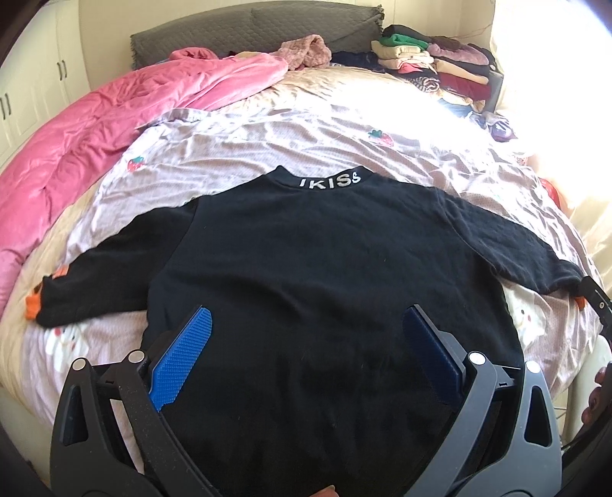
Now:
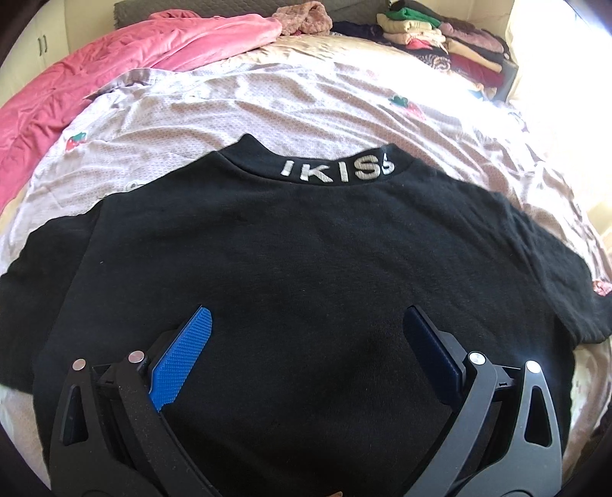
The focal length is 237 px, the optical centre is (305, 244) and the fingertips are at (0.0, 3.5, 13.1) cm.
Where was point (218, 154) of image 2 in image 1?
[266, 176]
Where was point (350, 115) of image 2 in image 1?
[339, 149]
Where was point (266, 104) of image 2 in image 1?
[286, 144]
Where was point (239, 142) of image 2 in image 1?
[275, 169]
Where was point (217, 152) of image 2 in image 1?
[266, 175]
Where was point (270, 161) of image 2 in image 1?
[293, 179]
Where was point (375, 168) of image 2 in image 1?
[347, 180]
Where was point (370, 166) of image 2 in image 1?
[345, 179]
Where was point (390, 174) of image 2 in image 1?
[357, 182]
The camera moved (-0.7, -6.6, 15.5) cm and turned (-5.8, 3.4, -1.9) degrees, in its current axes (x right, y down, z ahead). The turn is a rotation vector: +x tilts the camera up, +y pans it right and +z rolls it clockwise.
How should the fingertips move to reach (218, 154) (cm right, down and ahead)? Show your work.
In image 1: (266, 176)
Lens distortion: too large to triangulate
Depth by eye ≈ 15.5 cm
Right of the camera ≈ -6.3 cm
Down from the camera ≈ -6.5 cm
Offset = (right, down, depth) − fingertips = (-6.3, -6.5, 15.5) − (0.0, 3.5, 13.1) = (-6.3, -10.0, 2.4) cm
Would the fingertips close on that exact spot? no
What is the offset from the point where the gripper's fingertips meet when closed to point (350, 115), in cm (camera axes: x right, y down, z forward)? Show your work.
In image 1: (339, 149)
Lens distortion: too large to triangulate
Depth by eye ≈ 24.7 cm
Right of the camera ≈ 5.3 cm
Down from the camera ≈ -15.3 cm
Offset = (right, down, depth) − fingertips = (5.3, -15.3, 24.7) − (0.0, 3.5, 13.1) = (5.3, -18.8, 11.6) cm
Would the fingertips close on that exact spot? no
